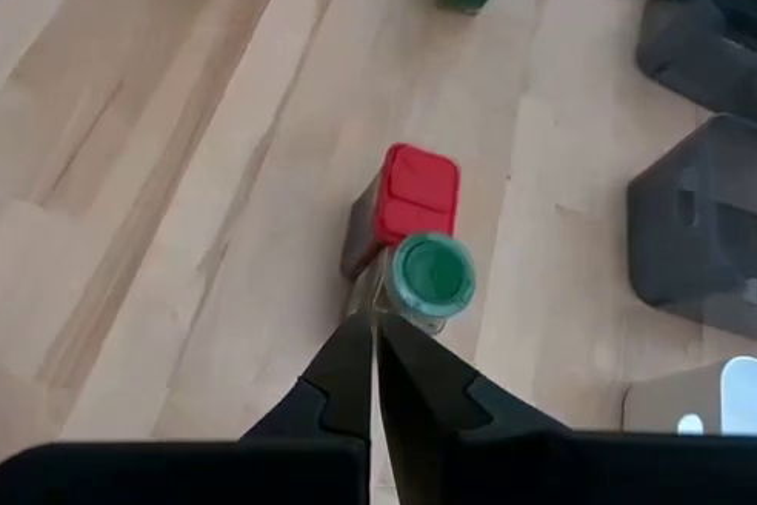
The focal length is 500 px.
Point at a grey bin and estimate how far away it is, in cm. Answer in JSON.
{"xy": [711, 225], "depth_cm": 34.0}
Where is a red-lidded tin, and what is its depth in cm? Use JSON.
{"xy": [403, 207], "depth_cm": 28.4}
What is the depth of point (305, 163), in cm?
37.4
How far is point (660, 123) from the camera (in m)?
0.474
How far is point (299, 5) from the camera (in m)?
0.427
